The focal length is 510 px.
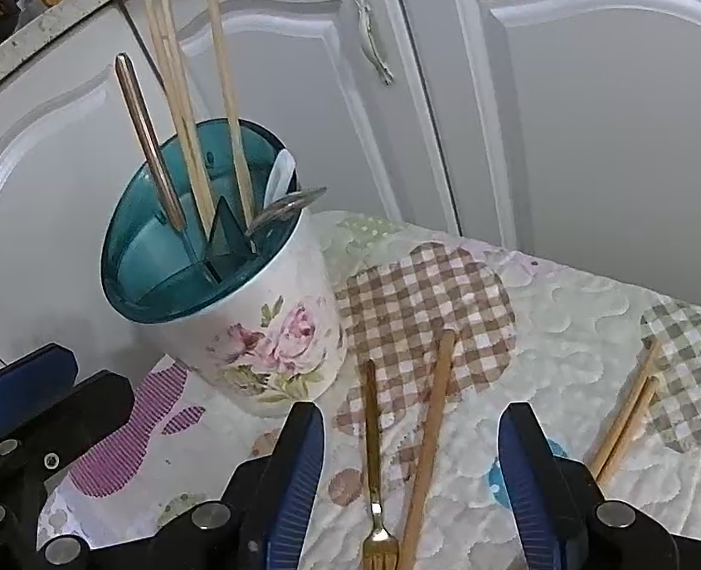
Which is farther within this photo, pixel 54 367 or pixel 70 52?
pixel 70 52

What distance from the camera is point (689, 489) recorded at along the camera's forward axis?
0.194 meters

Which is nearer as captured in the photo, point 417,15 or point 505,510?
point 505,510

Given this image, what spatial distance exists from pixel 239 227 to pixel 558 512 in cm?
26.0

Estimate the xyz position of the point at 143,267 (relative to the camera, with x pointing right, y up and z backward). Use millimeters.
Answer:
(-123, 10, -285)

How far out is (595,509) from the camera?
0.249ft

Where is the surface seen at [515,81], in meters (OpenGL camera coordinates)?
(0.152, 0.193, -0.437)

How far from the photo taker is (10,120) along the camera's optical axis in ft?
1.783

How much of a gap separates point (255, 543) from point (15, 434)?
0.087 meters

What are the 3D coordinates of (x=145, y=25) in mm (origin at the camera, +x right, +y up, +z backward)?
(-309, 377, -639)

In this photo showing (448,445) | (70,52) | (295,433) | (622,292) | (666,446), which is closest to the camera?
(295,433)

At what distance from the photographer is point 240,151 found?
0.917ft

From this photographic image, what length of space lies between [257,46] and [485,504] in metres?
0.557

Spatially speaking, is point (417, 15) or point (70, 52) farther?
point (70, 52)

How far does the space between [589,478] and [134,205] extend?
0.915ft

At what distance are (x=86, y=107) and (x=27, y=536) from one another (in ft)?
2.297

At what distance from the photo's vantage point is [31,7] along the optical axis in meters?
0.804

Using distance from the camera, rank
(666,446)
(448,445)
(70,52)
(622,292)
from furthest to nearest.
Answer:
(70,52) → (622,292) → (448,445) → (666,446)

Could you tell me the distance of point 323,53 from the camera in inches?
20.90

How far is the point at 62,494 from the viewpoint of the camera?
0.318 meters

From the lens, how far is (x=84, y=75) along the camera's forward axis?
0.617 meters

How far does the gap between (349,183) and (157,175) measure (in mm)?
429

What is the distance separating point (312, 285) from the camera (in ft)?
0.862
